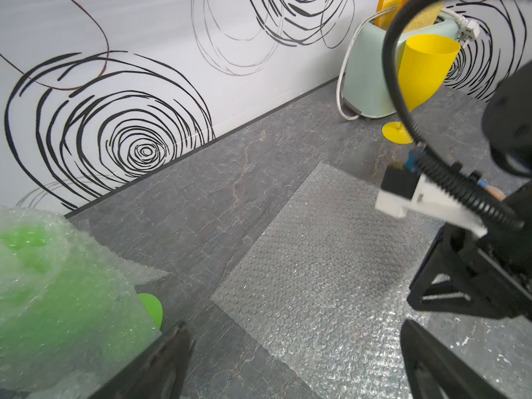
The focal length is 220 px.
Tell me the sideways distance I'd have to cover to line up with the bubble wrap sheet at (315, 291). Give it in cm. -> 2.9 cm to the right.
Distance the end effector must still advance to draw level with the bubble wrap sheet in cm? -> 16.1 cm.
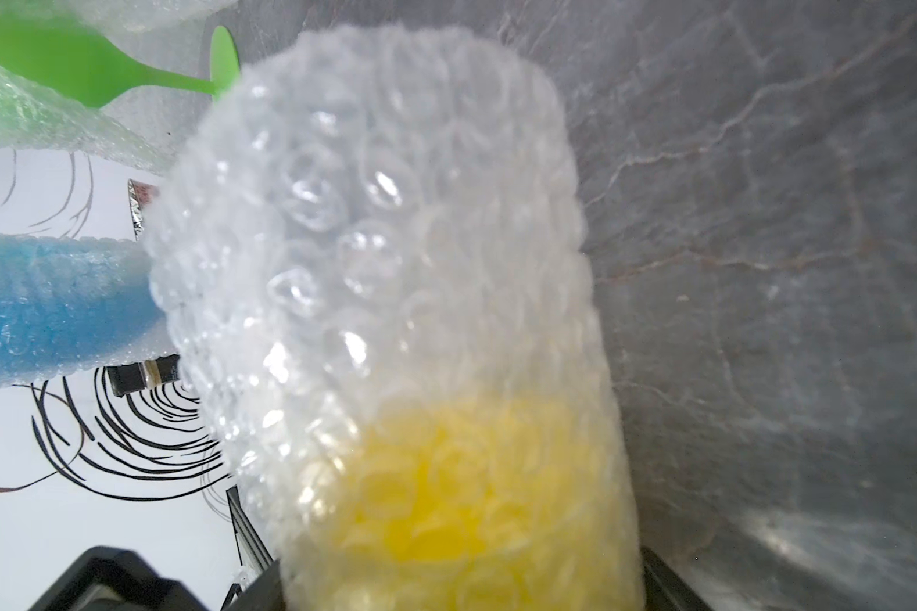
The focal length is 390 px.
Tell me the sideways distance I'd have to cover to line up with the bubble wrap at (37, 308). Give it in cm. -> 25.4 cm to the left.
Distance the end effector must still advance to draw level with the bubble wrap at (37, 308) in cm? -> 14.9 cm.
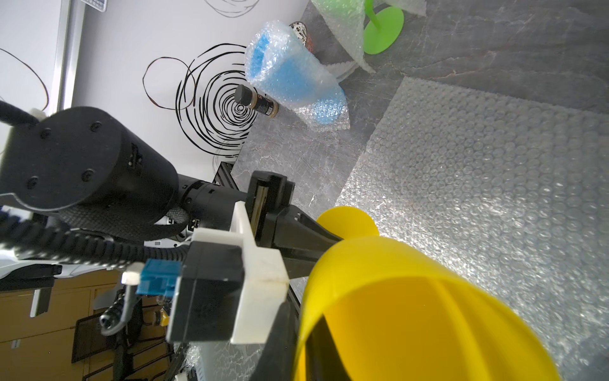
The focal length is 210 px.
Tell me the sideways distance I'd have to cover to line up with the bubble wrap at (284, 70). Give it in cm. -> 2.3 cm to the left.
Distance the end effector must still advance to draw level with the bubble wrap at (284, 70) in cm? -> 27.2 cm.
